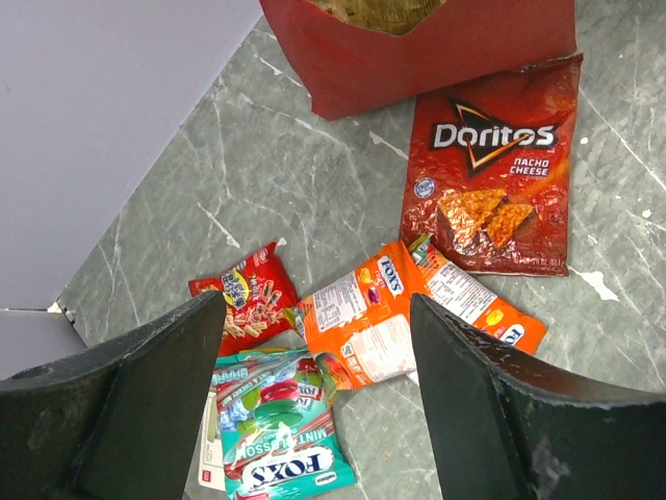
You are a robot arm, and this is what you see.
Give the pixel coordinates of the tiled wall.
tiled wall not found

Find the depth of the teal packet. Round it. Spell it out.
seventeen inches

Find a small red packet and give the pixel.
<245, 297>

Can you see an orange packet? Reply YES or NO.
YES

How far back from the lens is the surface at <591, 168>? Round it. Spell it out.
sixteen inches

